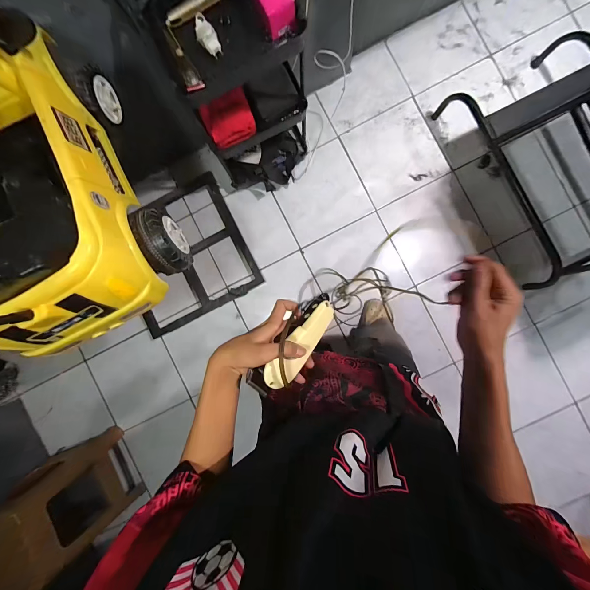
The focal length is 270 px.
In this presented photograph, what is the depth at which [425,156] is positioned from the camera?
125.9 centimetres

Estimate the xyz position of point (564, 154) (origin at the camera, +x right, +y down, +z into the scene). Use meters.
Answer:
(1.180, -0.614, 1.200)

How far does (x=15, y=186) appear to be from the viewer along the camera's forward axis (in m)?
0.708

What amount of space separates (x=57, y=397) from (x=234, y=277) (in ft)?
3.638

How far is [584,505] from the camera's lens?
47.87 inches

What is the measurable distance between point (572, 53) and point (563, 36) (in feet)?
0.295

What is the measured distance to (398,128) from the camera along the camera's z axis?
4.182 ft

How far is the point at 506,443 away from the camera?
0.332 meters

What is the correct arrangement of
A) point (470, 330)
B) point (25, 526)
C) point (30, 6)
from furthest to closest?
1. point (25, 526)
2. point (30, 6)
3. point (470, 330)

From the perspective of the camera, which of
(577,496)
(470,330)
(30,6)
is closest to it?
(470,330)

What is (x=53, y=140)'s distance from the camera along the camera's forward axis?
1.644 feet

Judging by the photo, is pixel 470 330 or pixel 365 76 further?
pixel 365 76

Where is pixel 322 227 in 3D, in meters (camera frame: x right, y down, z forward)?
(0.131, -0.326, 1.323)

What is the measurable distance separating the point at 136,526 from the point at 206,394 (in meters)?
0.140

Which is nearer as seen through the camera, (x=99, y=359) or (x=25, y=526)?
(x=25, y=526)

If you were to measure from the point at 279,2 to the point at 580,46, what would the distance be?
123.5cm

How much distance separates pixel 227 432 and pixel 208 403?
2.05 inches

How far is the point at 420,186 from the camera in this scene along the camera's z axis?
4.185 feet

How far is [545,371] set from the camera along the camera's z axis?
4.072 feet

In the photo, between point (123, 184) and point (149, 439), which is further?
point (149, 439)

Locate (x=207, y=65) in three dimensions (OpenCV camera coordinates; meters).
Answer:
(-0.243, -0.638, 0.764)

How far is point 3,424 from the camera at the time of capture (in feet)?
4.562

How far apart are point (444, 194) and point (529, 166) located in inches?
16.73
